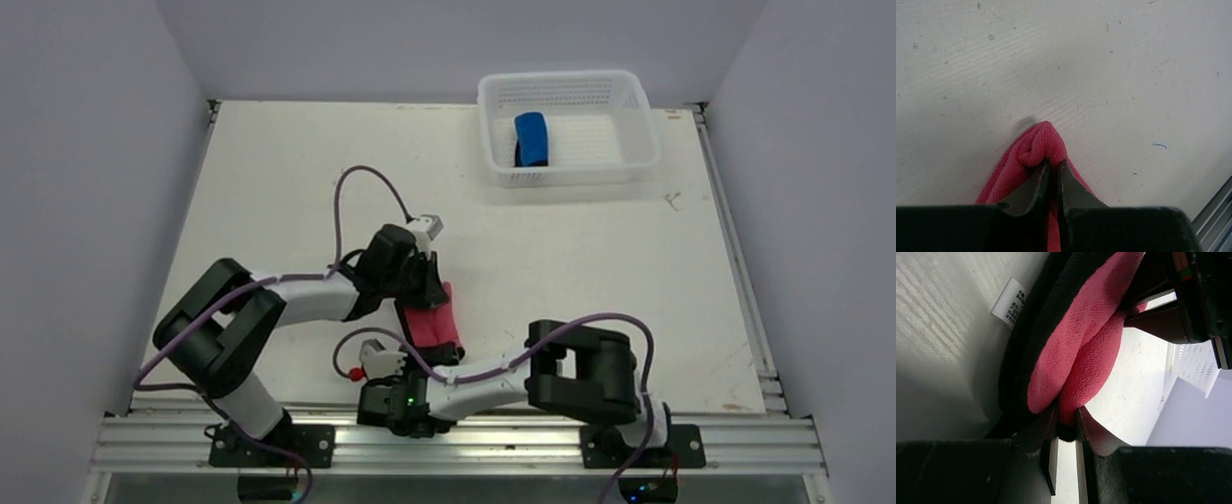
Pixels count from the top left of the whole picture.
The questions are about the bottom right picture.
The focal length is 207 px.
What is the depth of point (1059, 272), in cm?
10.1
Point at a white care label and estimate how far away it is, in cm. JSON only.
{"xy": [1009, 303], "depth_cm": 10.1}
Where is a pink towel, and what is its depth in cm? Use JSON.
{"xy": [1079, 341], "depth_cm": 11.7}
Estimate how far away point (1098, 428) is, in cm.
9.5
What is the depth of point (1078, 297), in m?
0.103
